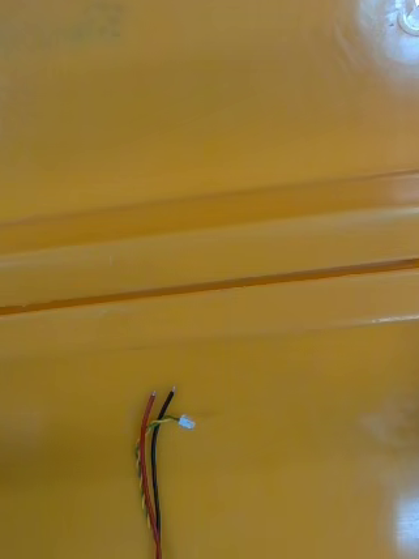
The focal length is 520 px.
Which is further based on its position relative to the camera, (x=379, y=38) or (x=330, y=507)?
(x=330, y=507)

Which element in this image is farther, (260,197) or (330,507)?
(330,507)

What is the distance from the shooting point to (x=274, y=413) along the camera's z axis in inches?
8.78

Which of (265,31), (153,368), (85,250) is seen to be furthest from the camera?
(153,368)

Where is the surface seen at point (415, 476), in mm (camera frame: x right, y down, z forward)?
(93, 89, 231)

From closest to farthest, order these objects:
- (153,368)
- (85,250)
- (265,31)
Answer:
(85,250) < (265,31) < (153,368)

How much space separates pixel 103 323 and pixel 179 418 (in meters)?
0.093

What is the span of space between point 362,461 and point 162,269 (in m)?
0.146

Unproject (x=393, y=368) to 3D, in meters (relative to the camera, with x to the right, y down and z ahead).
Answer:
(0.077, 0.038, 0.220)

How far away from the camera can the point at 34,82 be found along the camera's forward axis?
0.633ft

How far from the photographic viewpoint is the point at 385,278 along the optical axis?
14.4 centimetres

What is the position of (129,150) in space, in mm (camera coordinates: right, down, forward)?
(-30, -48, 199)

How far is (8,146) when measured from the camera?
0.198m

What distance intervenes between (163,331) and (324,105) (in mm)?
108

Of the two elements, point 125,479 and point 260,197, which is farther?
point 125,479

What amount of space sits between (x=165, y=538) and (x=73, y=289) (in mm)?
153

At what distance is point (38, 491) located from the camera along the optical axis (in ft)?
0.750

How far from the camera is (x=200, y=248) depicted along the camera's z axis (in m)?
0.142

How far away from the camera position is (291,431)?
22.5 centimetres

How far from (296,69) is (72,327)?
0.123 metres

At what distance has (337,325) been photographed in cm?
14.7

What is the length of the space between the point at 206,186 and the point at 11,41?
0.088 metres

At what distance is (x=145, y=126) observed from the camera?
7.77 inches
